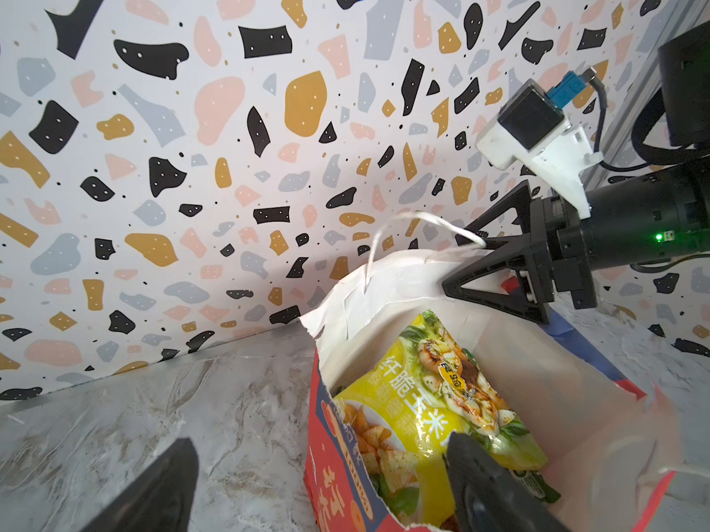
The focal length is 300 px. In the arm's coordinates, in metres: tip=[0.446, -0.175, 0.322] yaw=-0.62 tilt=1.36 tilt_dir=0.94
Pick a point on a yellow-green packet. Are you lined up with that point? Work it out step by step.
Yellow-green packet: at (424, 406)
Where the gripper would land if lowered straight down: below the picture
Gap right in the picture ≈ 0.079 m
Gap up in the picture ≈ 0.080 m
Picture right, in the arm's axes = (cos(yaw), sin(yaw)) = (cos(-0.62), sin(-0.62)) = (0.814, -0.581)
Picture up, in the arm's axes = (-sin(yaw), cos(yaw)) = (0.581, 0.814)
Move = gap right × picture right + gap up × picture up = 0.079 × (0.814, -0.581) + 0.080 × (0.581, 0.814) = (0.111, 0.019) m
Target = tip + move = (0.446, -0.175) + (0.111, 0.019) = (0.557, -0.156) m
Length of the move = √(0.111² + 0.019²) = 0.113 m
Lined up (within 0.02 m)? 0.113 ≥ 0.02, so no
